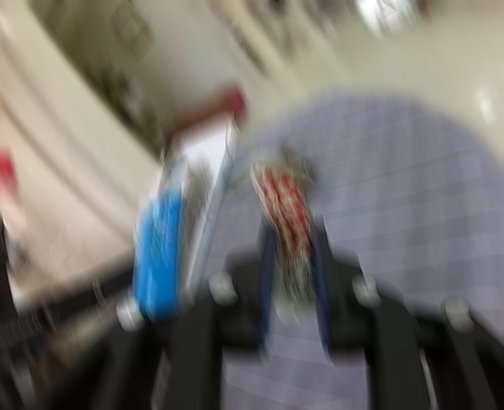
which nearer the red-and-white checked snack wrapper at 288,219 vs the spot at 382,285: the red-and-white checked snack wrapper at 288,219
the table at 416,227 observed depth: 188 millimetres
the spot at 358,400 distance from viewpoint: 140 millimetres
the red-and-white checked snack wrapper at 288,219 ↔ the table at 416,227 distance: 115 millimetres
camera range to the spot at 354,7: 3613 millimetres
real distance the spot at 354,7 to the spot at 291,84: 2013 millimetres
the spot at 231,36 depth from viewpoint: 3135 millimetres
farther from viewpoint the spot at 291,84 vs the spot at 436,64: the spot at 291,84
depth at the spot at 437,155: 213 millimetres
